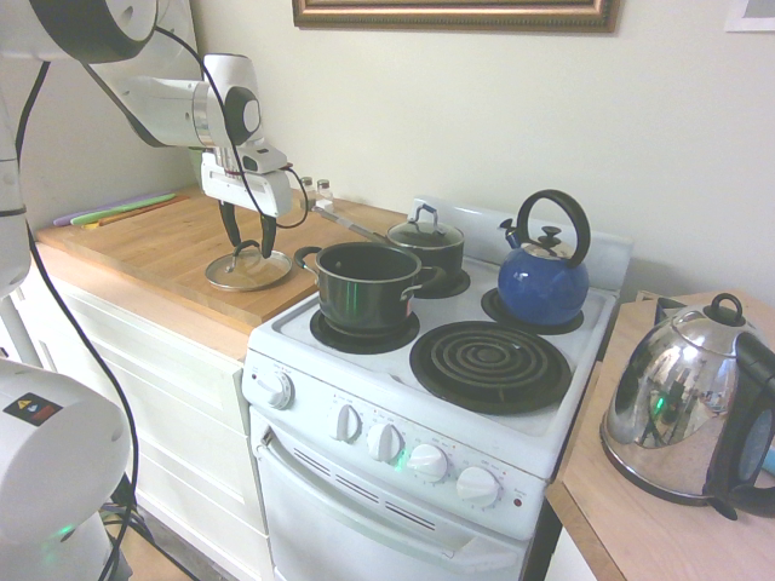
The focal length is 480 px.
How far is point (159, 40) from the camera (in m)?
0.48
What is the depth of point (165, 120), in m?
0.69
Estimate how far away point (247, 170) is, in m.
0.80
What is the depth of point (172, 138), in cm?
71.1
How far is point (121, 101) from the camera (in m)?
0.63
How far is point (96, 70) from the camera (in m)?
0.56
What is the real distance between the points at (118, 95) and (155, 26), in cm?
19.0
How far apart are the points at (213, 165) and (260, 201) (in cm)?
12.2
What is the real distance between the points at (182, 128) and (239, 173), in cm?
14.6
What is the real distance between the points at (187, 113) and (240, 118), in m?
0.07
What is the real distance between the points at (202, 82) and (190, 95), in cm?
2.9
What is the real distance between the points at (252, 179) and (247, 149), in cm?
5.0
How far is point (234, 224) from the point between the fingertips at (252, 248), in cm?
5.8
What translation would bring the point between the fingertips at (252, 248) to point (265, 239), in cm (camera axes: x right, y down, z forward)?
4.0, -1.3, -5.3
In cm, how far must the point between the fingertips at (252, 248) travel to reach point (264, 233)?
7.4
